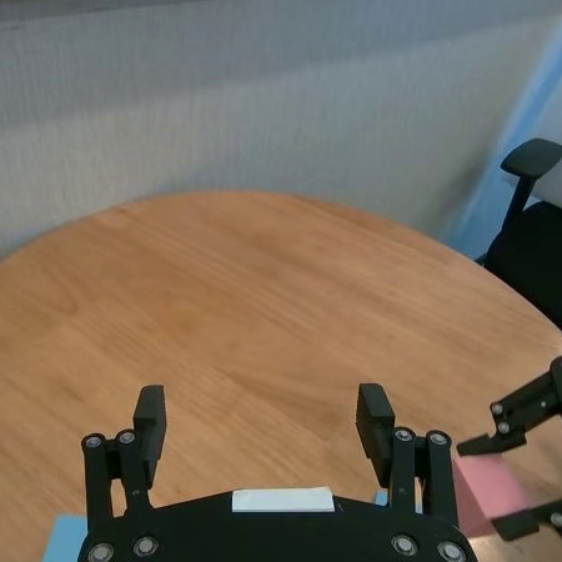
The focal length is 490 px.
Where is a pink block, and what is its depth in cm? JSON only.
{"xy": [491, 492], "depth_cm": 23.8}
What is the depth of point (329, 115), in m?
0.731
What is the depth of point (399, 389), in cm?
40.3
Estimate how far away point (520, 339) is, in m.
0.455
